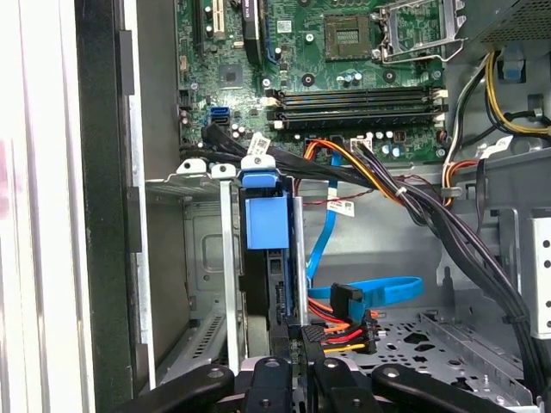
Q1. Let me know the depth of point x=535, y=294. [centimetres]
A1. 17 cm

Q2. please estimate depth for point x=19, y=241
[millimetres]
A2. 337 mm

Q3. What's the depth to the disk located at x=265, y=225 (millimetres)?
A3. 174 mm

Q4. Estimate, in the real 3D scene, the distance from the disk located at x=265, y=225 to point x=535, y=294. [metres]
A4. 0.14 m

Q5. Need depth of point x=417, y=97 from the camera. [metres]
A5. 0.31 m

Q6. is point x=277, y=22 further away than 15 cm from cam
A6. yep

